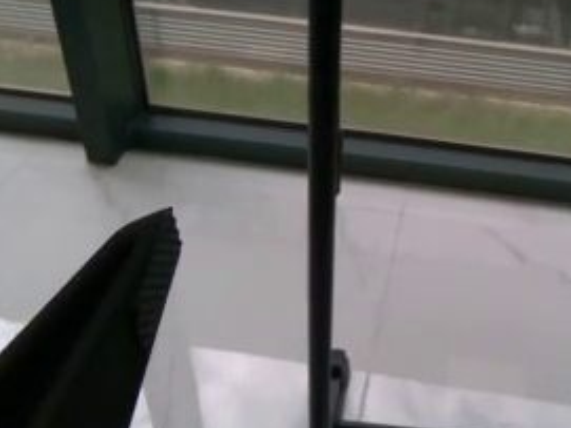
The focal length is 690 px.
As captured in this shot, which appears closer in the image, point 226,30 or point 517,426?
point 517,426

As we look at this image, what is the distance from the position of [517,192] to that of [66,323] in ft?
4.131

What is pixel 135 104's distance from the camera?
58.64 inches

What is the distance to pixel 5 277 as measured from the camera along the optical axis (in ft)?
3.850

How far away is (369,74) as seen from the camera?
54.02 inches

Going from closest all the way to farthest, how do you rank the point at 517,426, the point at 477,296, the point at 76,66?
the point at 517,426, the point at 477,296, the point at 76,66

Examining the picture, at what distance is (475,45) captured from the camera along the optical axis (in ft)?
4.220

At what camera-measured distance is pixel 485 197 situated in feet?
4.385

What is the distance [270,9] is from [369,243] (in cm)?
49.8

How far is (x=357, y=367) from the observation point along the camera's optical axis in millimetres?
1005

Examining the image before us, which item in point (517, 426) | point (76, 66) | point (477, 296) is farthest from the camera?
point (76, 66)

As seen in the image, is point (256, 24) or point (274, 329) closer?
point (274, 329)

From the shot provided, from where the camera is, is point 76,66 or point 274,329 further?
point 76,66

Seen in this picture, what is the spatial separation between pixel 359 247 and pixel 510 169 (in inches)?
14.32

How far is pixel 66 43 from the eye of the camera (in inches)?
52.62

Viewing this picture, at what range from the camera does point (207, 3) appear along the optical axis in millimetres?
1386

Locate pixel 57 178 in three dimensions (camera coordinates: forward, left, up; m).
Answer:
(1.400, 0.434, 0.068)

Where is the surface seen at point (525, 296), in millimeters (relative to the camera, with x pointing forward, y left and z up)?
(1118, -406, -139)

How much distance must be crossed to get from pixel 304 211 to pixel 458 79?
402 mm

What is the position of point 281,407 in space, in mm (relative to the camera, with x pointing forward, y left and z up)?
(950, 5, -269)

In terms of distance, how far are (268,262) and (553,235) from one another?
536 mm

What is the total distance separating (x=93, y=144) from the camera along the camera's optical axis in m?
1.430

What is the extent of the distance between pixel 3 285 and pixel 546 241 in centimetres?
93.5
